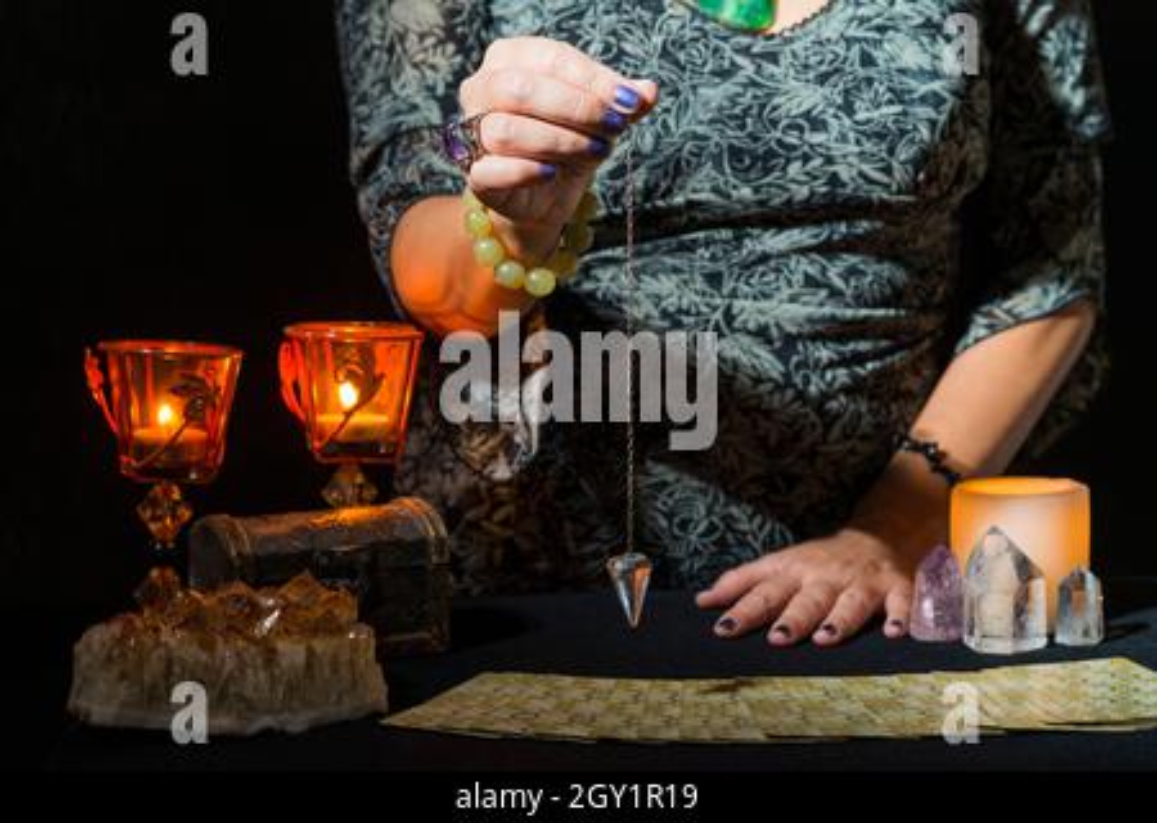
How far does the camera sit from the quartz crystal at pixel column 230, row 657? Roughly is fine. Spell it out.

One hundred fifty-three centimetres.

How far does the camera sit from the small crystal tower at pixel column 1004, row 597? Roughly is fine. Spell it out.

One hundred sixty-nine centimetres.

How far does the camera sit from the pendulum chain at pixel column 628, row 330? Roughly is fine. Spell it out.

One hundred eighty-nine centimetres.

